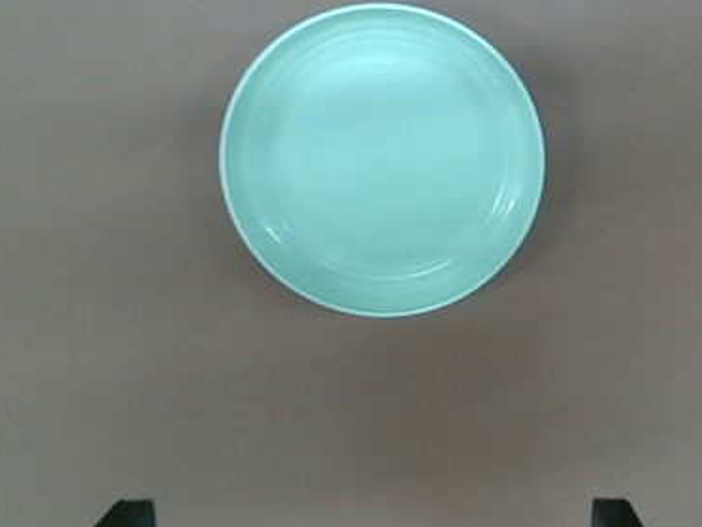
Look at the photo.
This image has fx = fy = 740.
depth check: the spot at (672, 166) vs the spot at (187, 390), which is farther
spot at (187, 390)
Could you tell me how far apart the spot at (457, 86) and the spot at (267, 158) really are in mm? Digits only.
128
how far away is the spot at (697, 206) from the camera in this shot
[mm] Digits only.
473
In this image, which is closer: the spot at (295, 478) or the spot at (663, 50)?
spot at (663, 50)
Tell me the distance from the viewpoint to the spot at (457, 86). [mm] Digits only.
451
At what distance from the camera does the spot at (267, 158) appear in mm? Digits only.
474
